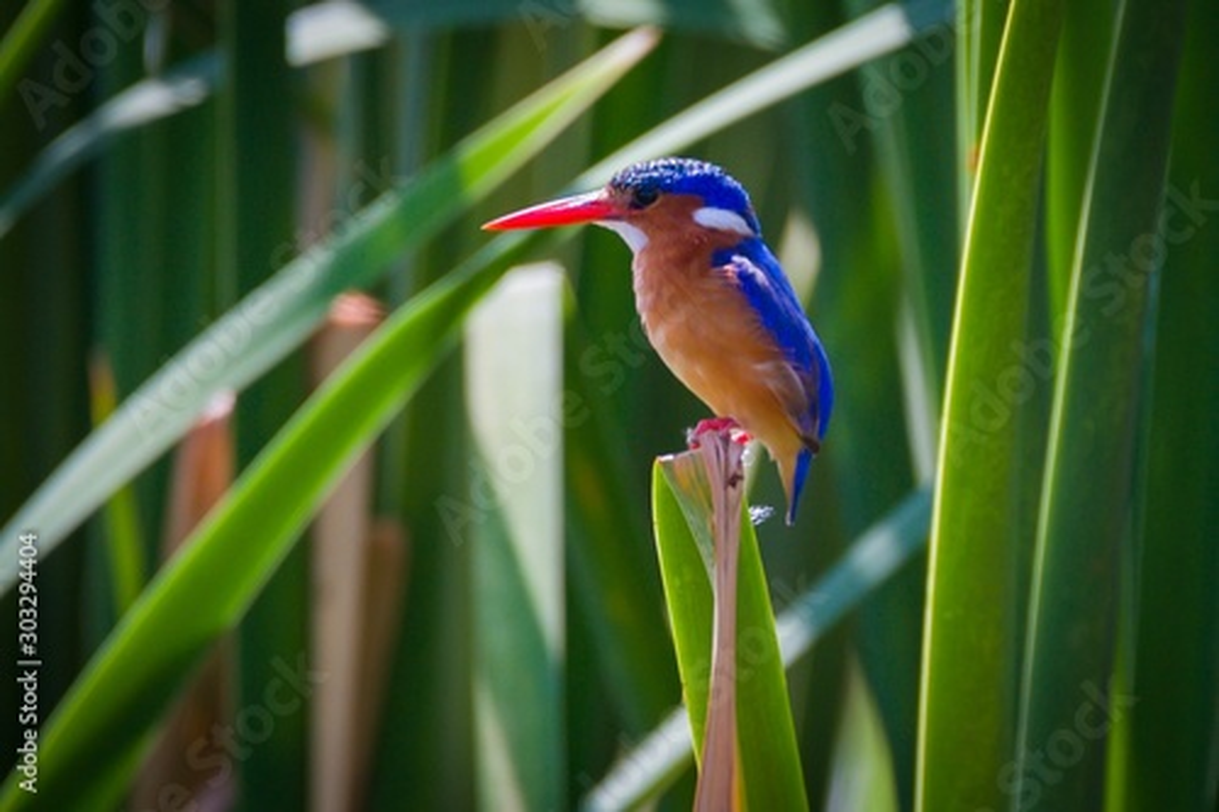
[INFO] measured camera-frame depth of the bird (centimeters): 60.9
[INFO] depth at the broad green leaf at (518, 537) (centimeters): 74.4
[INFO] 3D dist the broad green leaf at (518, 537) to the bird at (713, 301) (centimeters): 15.7
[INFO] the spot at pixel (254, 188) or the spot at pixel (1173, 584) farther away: spot at pixel (254, 188)
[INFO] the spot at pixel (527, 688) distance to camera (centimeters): 72.7
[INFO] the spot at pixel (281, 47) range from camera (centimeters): 80.5
